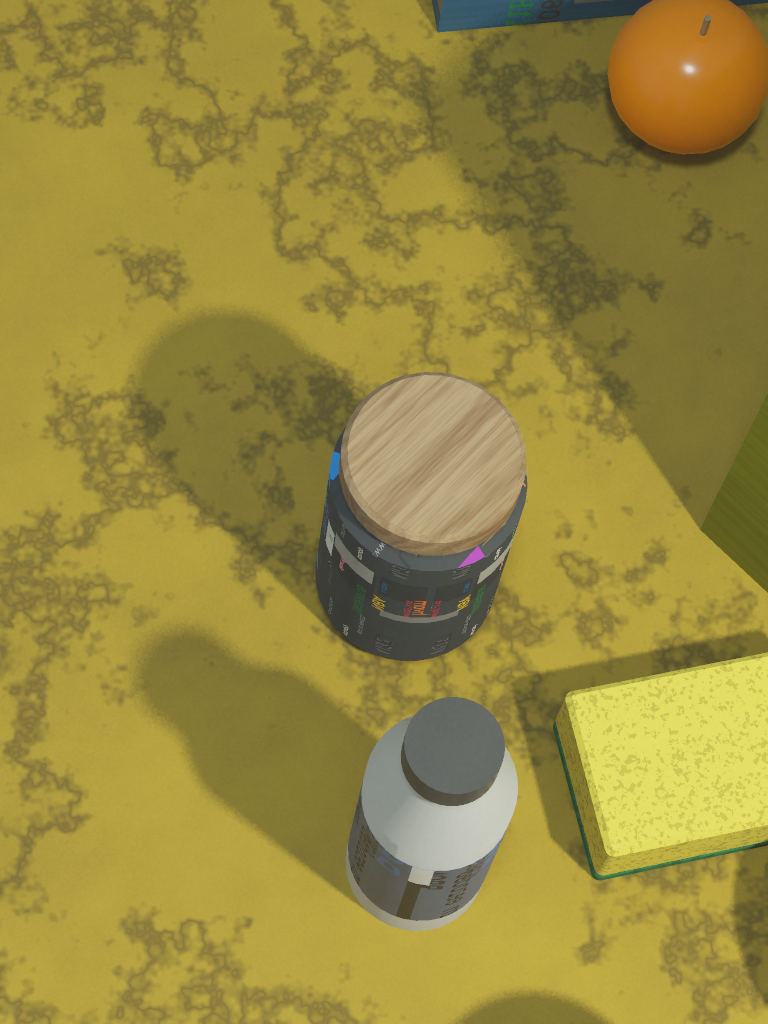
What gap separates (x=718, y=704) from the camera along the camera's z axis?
91.7 centimetres

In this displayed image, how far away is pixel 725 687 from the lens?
920mm

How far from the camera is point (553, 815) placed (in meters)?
0.93

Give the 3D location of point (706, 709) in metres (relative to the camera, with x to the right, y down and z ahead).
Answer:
(0.109, 0.067, 0.916)

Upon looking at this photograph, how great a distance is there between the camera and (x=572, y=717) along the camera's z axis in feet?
3.00

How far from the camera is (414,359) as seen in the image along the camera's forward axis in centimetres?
99.6

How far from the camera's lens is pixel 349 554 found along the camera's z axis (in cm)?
88.2

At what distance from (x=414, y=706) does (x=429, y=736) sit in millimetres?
146

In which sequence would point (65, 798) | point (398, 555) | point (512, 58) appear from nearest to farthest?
point (398, 555) < point (65, 798) < point (512, 58)

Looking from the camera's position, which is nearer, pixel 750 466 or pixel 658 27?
pixel 750 466

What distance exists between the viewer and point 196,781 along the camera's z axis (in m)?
0.93

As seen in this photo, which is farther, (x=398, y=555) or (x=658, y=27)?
(x=658, y=27)

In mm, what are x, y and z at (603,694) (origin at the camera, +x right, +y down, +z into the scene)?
(74, 62, 916)

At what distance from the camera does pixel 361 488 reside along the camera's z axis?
851 millimetres

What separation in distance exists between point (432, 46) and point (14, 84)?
0.16 m

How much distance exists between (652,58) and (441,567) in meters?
0.24

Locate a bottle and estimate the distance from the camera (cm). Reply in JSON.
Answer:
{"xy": [431, 815], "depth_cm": 81.4}

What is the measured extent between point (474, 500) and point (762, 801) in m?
0.15
